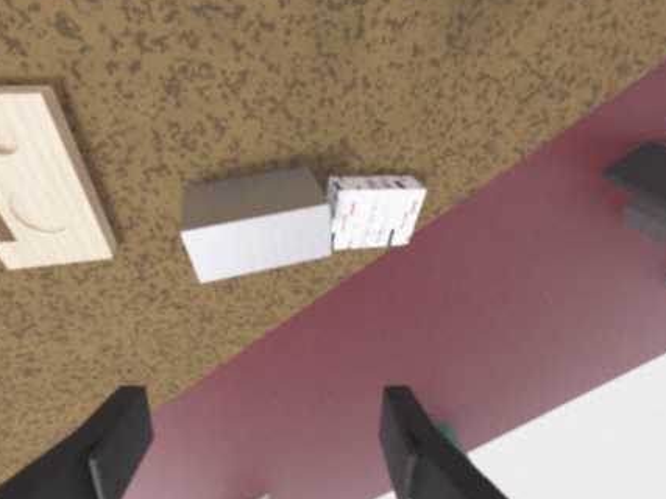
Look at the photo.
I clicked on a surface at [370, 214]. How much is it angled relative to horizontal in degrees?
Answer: 0
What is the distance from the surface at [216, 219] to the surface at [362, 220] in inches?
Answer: 6.4
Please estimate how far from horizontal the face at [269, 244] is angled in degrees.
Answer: 0
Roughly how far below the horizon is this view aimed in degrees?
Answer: 50
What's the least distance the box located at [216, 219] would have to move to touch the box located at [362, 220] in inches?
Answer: 0.7
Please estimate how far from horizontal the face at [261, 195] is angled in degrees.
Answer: 90
